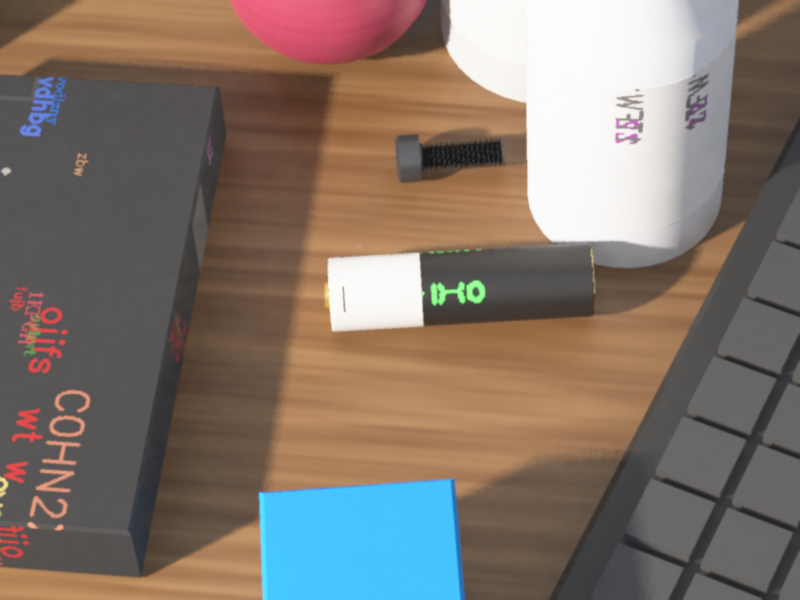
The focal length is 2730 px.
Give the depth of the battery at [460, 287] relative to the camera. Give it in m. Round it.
Approx. 0.67 m
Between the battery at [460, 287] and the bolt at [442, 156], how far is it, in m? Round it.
Approx. 0.05 m
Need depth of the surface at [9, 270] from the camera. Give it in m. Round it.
Approx. 0.67 m
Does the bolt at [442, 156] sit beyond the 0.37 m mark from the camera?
Yep
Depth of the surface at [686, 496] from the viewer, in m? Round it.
Approx. 0.63 m
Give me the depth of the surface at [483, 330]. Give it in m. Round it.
Approx. 0.68 m
